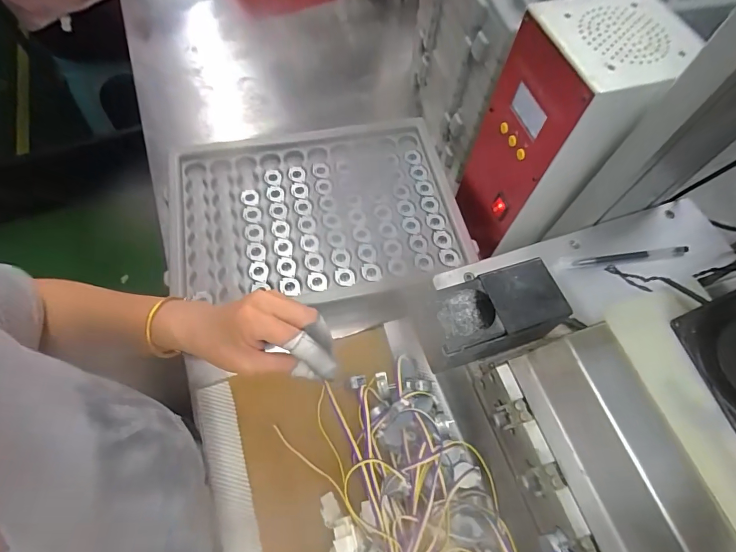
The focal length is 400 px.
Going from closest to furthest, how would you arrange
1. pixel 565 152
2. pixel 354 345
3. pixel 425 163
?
1. pixel 565 152
2. pixel 354 345
3. pixel 425 163

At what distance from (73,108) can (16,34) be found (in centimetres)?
24.1

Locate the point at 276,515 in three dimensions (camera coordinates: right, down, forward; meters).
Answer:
(-0.098, 0.255, 0.424)

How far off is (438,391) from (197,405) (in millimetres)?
272

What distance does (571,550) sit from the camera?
0.256 metres

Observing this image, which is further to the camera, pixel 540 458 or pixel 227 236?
pixel 227 236

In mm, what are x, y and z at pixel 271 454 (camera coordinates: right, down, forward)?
(-109, 202, 451)

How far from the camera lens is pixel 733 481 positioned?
0.828ft

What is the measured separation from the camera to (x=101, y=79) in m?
1.294

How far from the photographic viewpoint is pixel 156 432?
27.0 centimetres

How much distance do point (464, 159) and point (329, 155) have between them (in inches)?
8.15

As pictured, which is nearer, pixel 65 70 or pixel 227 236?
pixel 227 236

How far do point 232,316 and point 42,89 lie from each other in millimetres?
1562

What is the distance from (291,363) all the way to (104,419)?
12.6 centimetres

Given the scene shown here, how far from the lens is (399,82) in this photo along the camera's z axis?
0.857m

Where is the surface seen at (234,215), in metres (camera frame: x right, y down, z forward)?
(-0.186, -0.084, 0.558)

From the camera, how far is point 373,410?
0.433m

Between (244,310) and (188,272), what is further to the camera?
(188,272)

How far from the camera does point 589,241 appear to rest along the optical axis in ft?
1.406

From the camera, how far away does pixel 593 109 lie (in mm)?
335

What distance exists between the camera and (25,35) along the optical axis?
1201 millimetres

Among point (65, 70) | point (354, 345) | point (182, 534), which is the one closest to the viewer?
point (182, 534)

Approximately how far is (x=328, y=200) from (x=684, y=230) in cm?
43.6
